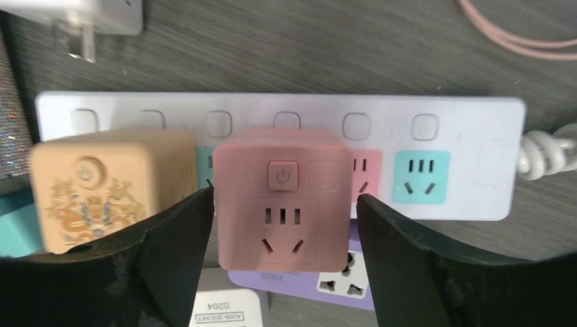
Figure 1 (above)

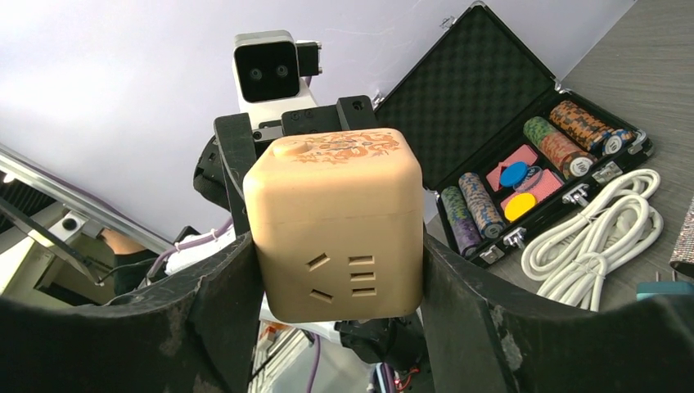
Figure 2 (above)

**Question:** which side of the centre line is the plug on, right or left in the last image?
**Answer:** right

